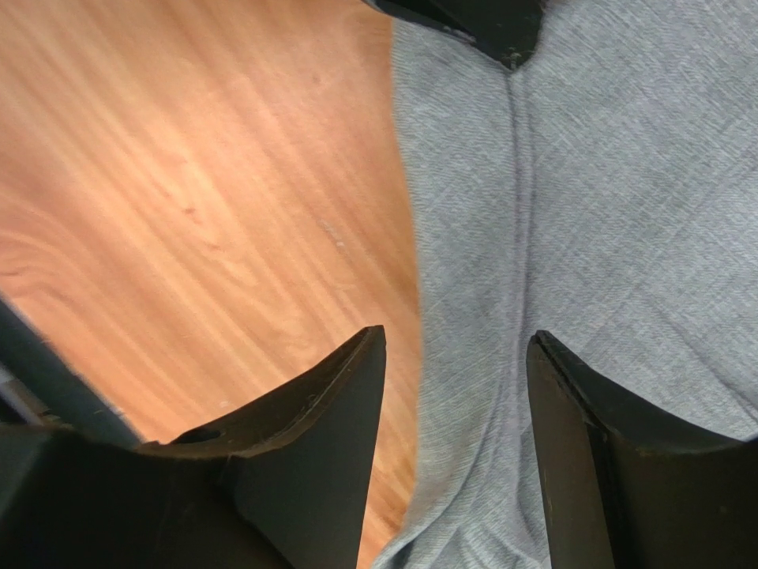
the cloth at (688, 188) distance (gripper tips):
0.11 m.
